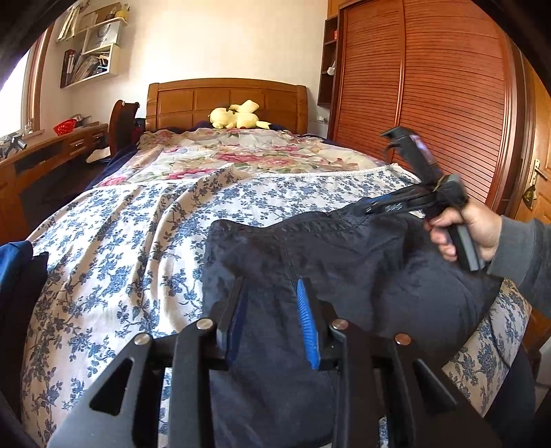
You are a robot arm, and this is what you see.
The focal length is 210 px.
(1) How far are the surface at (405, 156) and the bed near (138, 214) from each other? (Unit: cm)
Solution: It comes to 50.5 centimeters.
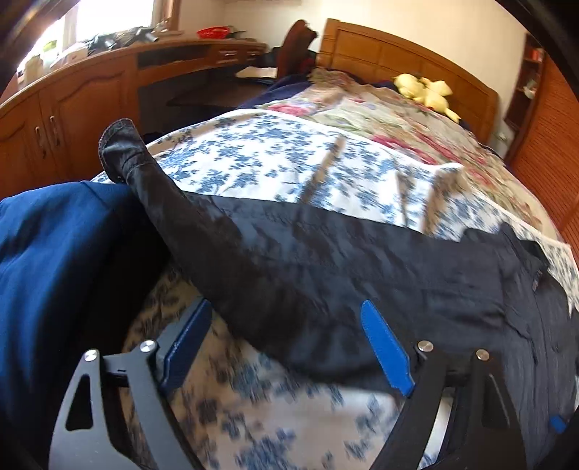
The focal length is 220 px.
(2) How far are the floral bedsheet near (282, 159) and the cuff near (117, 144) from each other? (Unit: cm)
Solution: It comes to 22.9 centimeters.
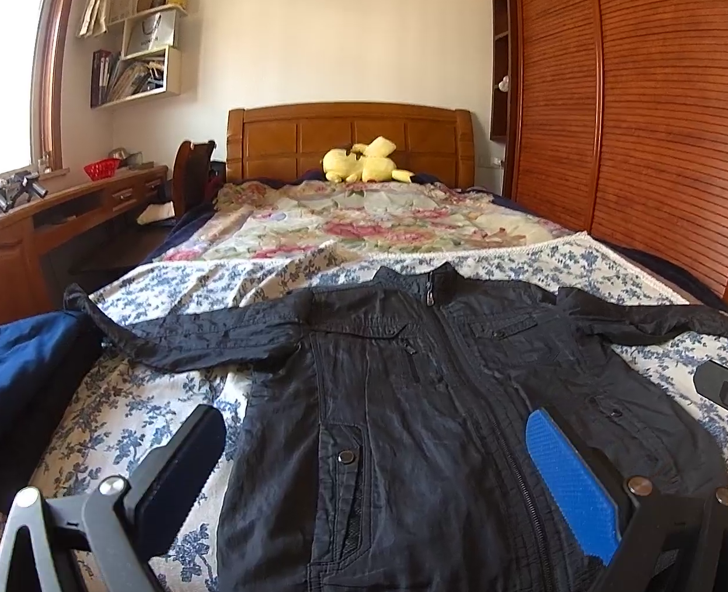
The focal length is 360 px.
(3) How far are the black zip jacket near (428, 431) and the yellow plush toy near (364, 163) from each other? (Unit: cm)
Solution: It comes to 168.5 centimeters.
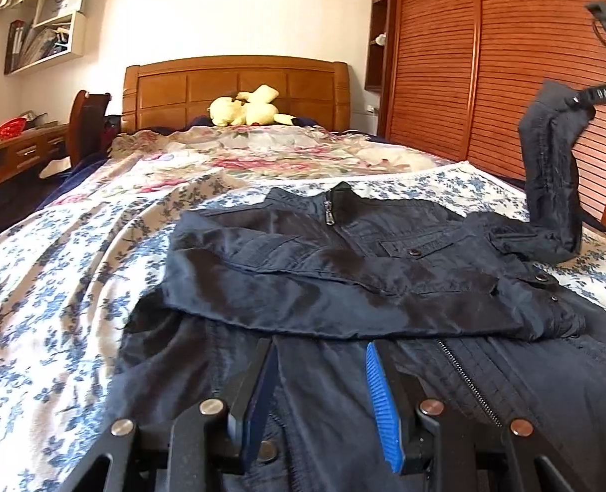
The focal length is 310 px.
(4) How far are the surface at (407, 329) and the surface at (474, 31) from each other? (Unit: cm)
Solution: It comes to 133.2 centimeters.
